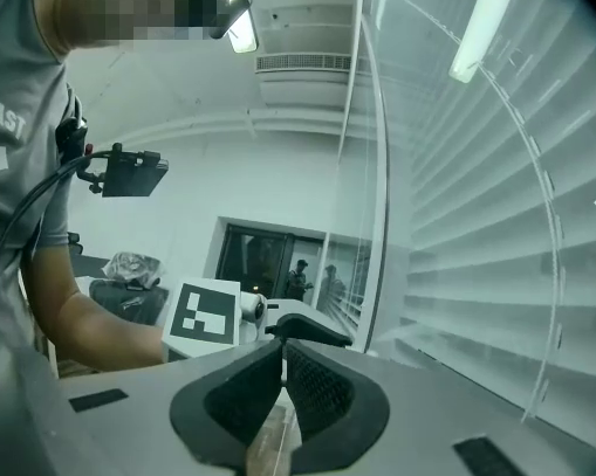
**For this image, determine the depth of the surface at (234, 146). I need it in meters.**
Looks like 1.92 m.

**Depth of the surface at (233, 315) from the viewer, in meters?**
I'd say 0.15 m.

**How far from the camera would you say the surface at (213, 221) is, in meters?**
The camera is 1.71 m from the surface at (213, 221).

